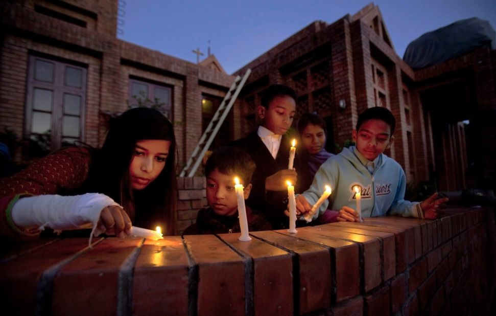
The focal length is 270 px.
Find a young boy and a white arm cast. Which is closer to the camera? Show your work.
Young boy: at (367, 176), depth ≈ 102.3 cm
White arm cast: at (61, 210), depth ≈ 45.9 cm
Depths: 45.9 < 102.3
Closer: white arm cast
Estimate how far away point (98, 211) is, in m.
0.451
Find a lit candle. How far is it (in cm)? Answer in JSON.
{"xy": [241, 211], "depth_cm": 56.2}
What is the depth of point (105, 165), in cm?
85.6
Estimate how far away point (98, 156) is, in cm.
88.1
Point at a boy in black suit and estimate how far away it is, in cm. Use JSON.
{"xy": [274, 156], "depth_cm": 131.8}
